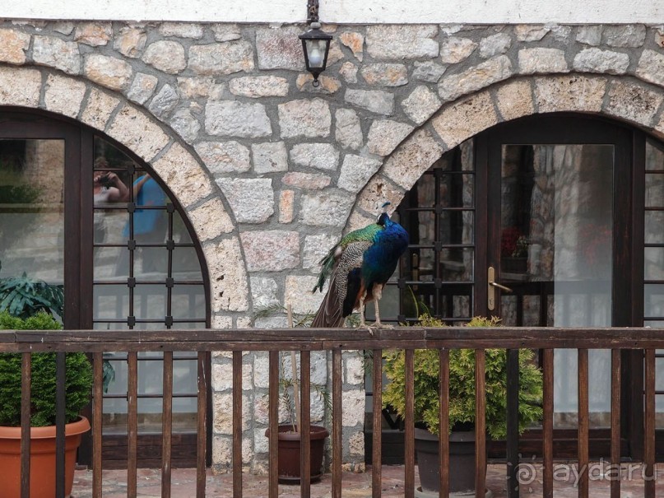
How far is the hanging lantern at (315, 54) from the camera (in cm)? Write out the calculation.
Edge pixels: (304, 32), (317, 86)
True size ≈ 29.5 cm
Size in the image = √((317 - 304)² + (86 - 32)²) = 56 px
Focal length ≈ 2010 px
Depth = focal length · true size / size in the image = 2010 · 29.5 / 56 = 1058.8 cm
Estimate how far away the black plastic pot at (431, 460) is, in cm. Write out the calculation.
Edge pixels: (452, 431), (452, 493)
True size ≈ 30.5 cm
Size in the image = 493 - 431 = 62 px
Depth = focal length · true size / size in the image = 2010 · 30.5 / 62 = 988.8 cm
